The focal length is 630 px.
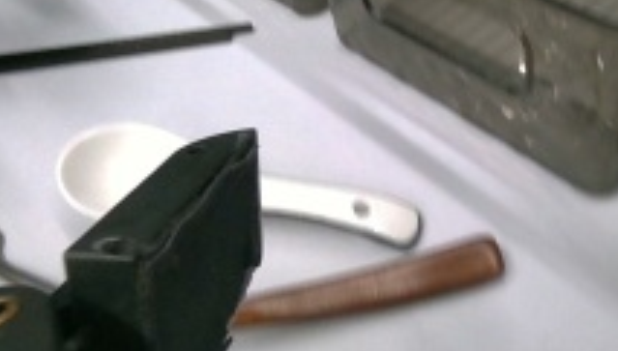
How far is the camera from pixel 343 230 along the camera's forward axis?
0.746 feet

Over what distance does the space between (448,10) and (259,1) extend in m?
0.143

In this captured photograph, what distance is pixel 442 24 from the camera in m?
0.221

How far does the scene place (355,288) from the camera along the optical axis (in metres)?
0.201

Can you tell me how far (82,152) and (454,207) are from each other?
141 millimetres

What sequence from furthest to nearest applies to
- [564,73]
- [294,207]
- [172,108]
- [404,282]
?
[172,108] > [294,207] > [404,282] > [564,73]

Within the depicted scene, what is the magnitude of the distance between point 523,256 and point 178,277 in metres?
0.155

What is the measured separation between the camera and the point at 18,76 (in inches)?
13.25

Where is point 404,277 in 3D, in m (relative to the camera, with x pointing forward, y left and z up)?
(0.201, -0.031, -0.032)

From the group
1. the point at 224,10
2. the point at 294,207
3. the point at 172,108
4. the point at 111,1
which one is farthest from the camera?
the point at 111,1

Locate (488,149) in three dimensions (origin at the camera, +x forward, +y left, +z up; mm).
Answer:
(233, -69, 10)

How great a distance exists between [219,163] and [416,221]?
14.0cm

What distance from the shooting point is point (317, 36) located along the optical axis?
0.303 metres

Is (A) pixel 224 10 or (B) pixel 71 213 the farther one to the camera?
(A) pixel 224 10

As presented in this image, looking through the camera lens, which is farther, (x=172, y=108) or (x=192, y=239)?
(x=172, y=108)

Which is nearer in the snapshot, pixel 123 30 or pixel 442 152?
pixel 442 152

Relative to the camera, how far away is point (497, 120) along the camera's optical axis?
0.735 ft

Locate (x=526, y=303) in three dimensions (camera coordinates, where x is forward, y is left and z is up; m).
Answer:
(0.192, -0.068, -0.040)

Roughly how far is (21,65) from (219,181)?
29.6 centimetres

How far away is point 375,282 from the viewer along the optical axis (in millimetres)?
201

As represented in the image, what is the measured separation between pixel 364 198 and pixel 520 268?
0.189 ft

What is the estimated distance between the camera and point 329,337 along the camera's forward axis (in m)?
0.203

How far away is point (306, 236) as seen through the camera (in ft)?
0.754
